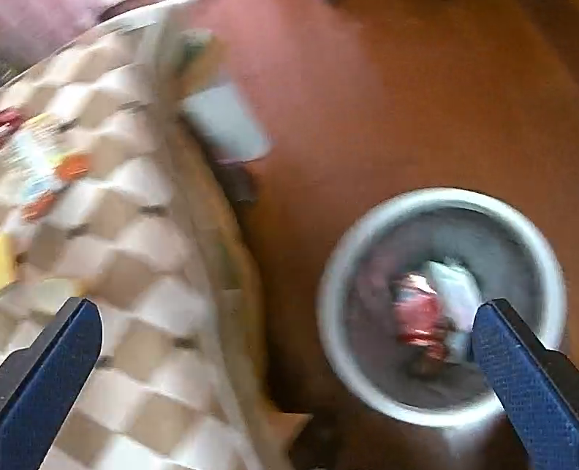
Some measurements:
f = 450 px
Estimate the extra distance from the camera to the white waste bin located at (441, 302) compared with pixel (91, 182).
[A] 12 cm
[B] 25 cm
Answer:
B
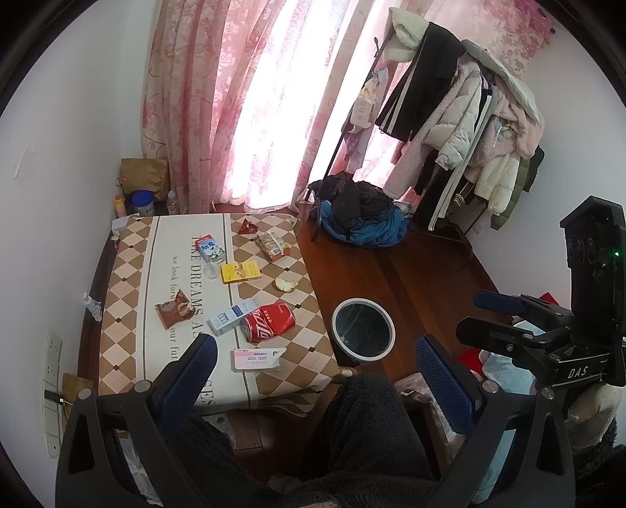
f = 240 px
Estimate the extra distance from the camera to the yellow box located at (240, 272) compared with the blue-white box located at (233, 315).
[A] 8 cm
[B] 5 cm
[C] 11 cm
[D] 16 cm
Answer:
C
